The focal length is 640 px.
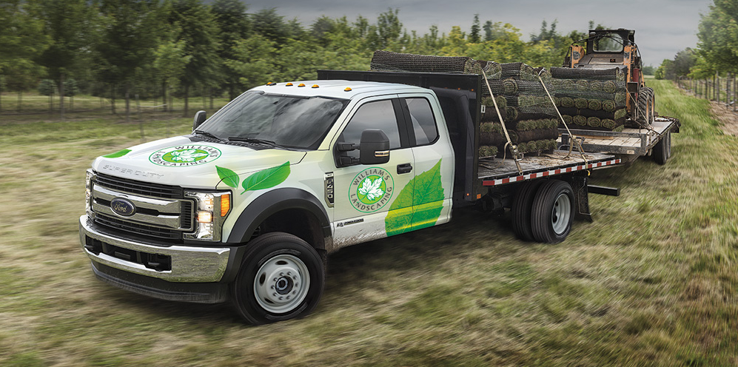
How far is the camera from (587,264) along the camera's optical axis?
7098mm

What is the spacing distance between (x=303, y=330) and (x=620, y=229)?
5.35 m

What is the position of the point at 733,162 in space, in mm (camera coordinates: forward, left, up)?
(14769, -8399, 487)

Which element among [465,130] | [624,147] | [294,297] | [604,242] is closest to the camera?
[294,297]

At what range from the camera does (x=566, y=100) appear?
11927mm

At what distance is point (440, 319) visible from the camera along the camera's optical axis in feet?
17.9

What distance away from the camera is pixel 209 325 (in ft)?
17.2

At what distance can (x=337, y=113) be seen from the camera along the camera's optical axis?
5.86m

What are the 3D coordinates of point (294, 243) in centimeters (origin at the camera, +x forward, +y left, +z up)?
(524, 61, -49)

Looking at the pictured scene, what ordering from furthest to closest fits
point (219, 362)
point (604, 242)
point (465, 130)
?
1. point (604, 242)
2. point (465, 130)
3. point (219, 362)

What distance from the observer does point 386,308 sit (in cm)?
570

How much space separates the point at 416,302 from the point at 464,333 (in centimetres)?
77

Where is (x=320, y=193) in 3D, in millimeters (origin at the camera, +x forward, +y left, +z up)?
(5484, 412, -85)

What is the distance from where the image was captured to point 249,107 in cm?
644

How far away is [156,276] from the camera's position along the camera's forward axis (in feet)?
16.2

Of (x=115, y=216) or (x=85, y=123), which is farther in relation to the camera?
(x=85, y=123)

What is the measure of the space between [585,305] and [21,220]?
710 centimetres

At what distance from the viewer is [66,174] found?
12004 mm

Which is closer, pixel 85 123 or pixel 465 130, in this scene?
pixel 465 130

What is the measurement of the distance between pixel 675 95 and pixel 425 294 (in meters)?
51.6

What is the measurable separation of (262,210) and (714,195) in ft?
29.0

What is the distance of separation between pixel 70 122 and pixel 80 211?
2130 centimetres

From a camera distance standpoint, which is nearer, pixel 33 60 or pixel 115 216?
pixel 115 216
